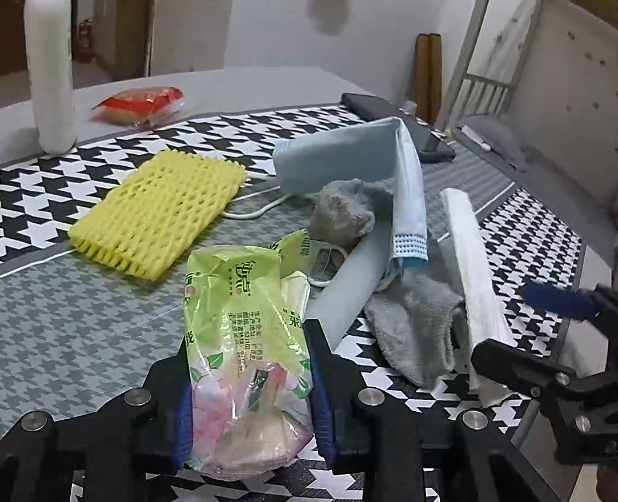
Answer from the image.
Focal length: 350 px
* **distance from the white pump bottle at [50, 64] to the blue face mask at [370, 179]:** 244 mm.
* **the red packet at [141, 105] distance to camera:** 273 mm.
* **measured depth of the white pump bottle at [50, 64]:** 175 mm.
